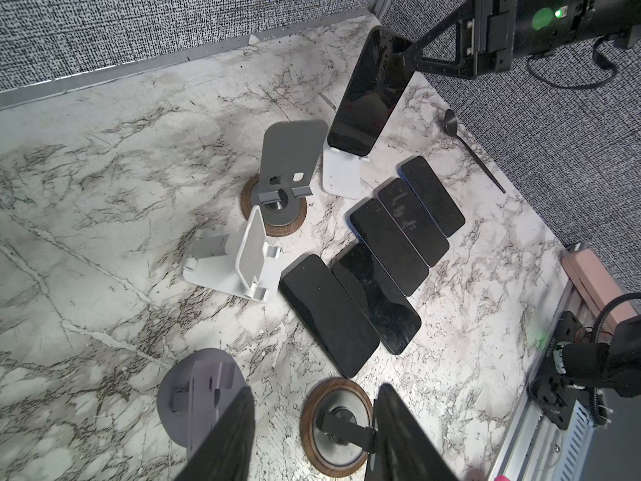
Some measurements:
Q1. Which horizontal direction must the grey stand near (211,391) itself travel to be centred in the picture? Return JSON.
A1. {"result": "right"}

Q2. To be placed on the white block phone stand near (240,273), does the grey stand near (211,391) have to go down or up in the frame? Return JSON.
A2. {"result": "up"}

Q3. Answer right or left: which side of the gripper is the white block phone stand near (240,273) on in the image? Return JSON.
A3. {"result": "left"}

